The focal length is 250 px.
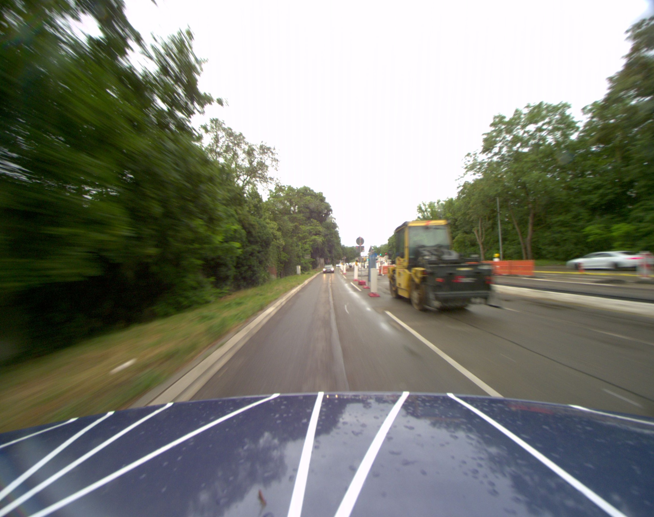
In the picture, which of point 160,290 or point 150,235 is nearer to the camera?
point 150,235

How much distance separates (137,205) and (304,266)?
128 feet

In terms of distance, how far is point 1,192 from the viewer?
9.07ft

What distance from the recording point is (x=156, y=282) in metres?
10.6

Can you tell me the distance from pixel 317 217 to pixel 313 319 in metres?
59.0

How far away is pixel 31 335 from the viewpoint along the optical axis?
5740 mm

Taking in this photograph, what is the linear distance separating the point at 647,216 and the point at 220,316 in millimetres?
31304

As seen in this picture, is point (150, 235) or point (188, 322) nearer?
point (150, 235)

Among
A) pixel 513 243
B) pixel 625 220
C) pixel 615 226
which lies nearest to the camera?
pixel 615 226

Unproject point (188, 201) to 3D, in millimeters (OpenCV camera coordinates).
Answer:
(-3742, -1532, 6719)

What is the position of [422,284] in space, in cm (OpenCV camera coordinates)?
(281, 79, 749)

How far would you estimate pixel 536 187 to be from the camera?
25.7 metres

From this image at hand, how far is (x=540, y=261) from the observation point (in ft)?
96.5

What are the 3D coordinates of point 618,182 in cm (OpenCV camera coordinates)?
(2956, -763, 2662)

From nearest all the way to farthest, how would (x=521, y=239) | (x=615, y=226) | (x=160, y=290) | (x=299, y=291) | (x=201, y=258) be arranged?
(x=160, y=290)
(x=201, y=258)
(x=299, y=291)
(x=615, y=226)
(x=521, y=239)

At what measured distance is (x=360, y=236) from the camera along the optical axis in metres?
17.6

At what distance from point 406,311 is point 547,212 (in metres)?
36.4

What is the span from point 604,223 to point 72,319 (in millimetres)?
35954

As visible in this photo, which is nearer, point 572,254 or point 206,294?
point 206,294

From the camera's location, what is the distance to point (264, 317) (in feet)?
24.3

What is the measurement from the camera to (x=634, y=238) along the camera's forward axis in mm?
23244

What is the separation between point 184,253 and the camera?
1055 centimetres

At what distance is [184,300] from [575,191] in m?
35.2
